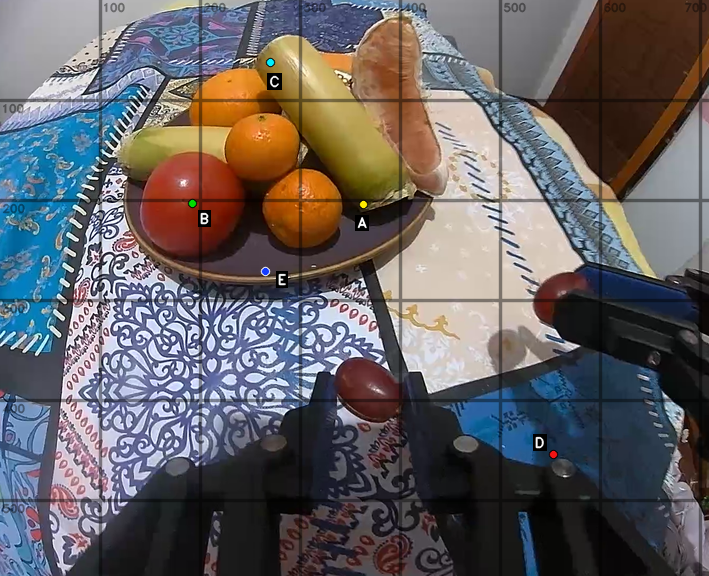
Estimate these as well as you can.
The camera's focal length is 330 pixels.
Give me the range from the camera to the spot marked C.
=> about 0.135m
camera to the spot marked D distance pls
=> about 0.119m
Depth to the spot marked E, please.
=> about 0.140m
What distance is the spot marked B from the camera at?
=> about 0.119m
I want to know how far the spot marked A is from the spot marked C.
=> about 0.093m
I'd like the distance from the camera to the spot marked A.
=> about 0.158m
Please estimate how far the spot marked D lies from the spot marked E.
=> about 0.162m
